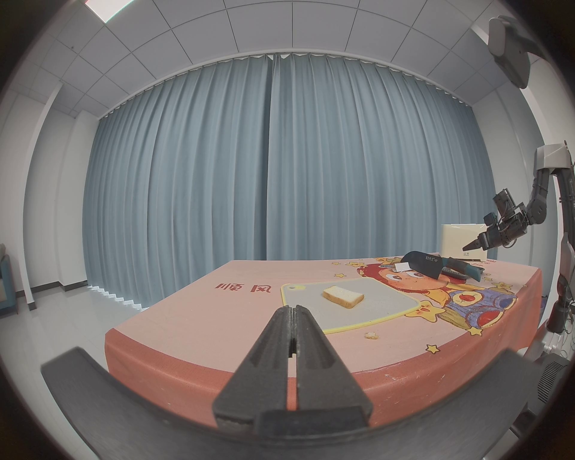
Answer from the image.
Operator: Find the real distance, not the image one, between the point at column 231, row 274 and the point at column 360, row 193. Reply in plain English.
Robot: I'd say 110.7 cm.
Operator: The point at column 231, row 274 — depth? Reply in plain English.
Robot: Somewhere near 47.5 cm.
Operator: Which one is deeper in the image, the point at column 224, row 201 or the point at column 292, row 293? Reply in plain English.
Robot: That would be the point at column 224, row 201.
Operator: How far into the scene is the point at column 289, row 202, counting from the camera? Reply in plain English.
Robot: Its depth is about 117.7 cm.
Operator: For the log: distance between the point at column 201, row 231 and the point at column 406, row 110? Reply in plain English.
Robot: Close to 233.8 cm.
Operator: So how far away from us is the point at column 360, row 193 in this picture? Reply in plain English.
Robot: That's 115.2 cm.
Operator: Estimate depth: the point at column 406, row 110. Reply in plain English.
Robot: 109.2 cm from the camera.
